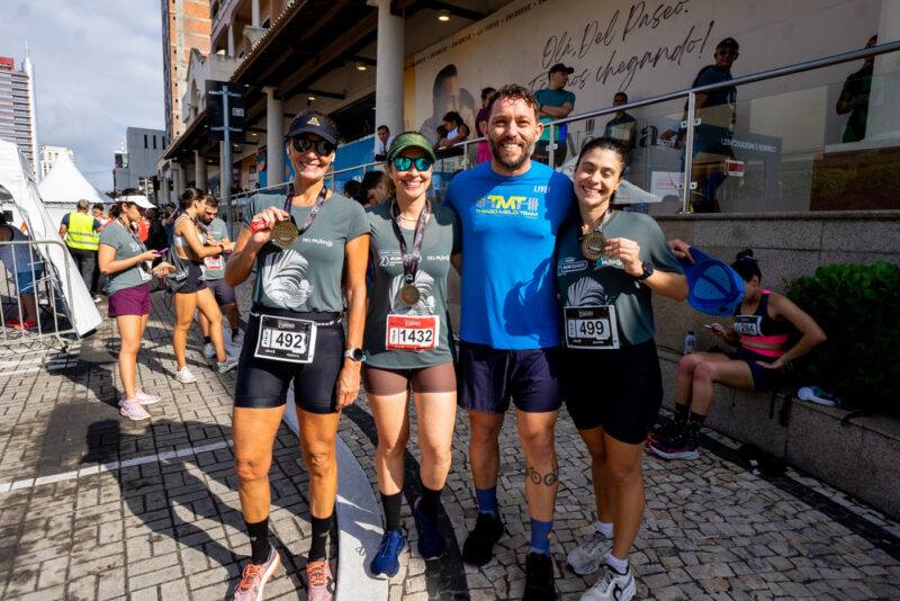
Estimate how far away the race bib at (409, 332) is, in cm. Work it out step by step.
Edge pixels: (385, 333), (439, 332)
True size ≈ 26.4 cm
Size in pixels = sqrt((439 - 385)^2 + (333 - 332)^2) = 54 px
Focal length ≈ 500 px
Depth = focal length * true size / size in pixels = 500 * 26.4 / 54 = 244.4 cm
